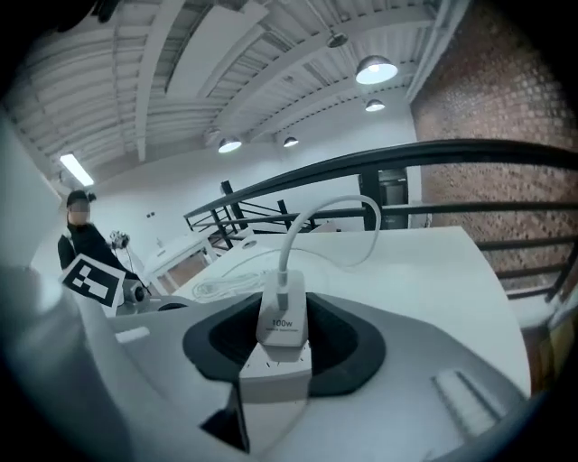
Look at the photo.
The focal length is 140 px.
estimated depth of pixel (212, 153): 3.66m
viewer distance to pixel (297, 198): 5.36m
farther from viewpoint pixel (400, 192) vs pixel (360, 212): Pixel (400, 192)
measured depth of pixel (242, 177): 4.50m
proximity winner pixel (298, 207) vs pixel (310, 106): Pixel (310, 106)
true distance pixel (360, 212) to pixel (242, 177): 4.70m
